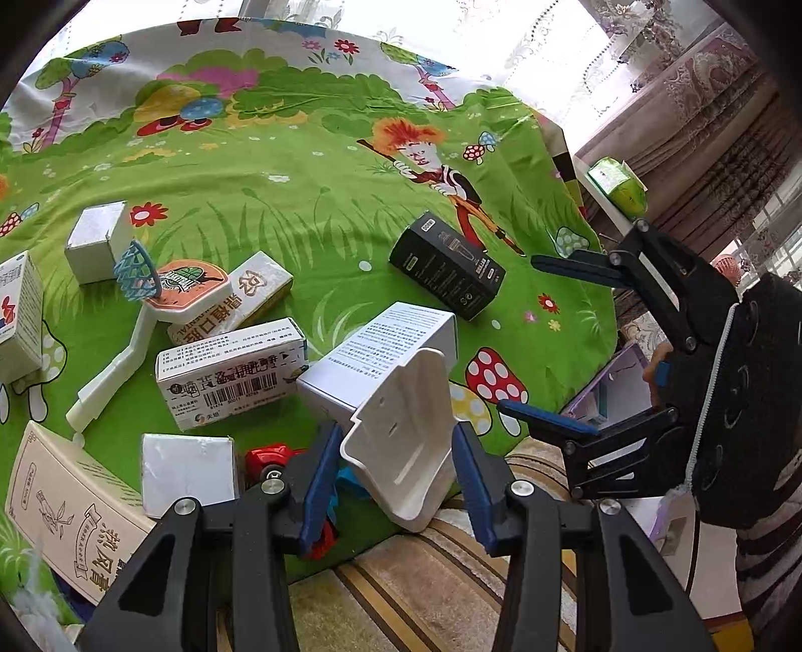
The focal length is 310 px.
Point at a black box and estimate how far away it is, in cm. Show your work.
Pixel: (430, 252)
Edge pixels: (404, 231), (492, 299)
Apparent span = √((492 − 404)² + (299 − 231)²) = 111 px
Real span ≈ 8.2 cm
Distance from the camera = focal length × real span ÷ apparent span = 310 × 8.2 ÷ 111 = 22.9 cm
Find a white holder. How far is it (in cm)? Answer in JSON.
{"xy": [396, 449], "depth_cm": 13.9}
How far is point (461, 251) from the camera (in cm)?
22.5
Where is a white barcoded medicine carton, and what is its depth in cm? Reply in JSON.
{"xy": [213, 379], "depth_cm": 11.8}
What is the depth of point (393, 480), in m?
0.14
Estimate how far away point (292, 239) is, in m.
0.21
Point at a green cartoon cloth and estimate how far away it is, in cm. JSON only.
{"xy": [299, 143], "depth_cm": 27.8}
